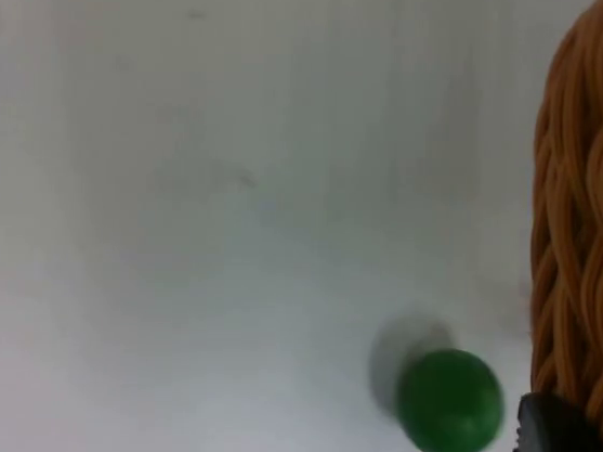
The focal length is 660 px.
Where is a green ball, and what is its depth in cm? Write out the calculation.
Position in the image: (449, 404)
Endpoints: (396, 404), (502, 404)
Size in pixels = 502 - 396 = 106 px
Real size ≈ 4.1 cm
Depth = focal length × real size / size in pixels = 660 × 4.1 / 106 = 25.5 cm
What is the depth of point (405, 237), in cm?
27.3
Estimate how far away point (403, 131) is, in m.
0.267
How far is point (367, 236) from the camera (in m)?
0.266
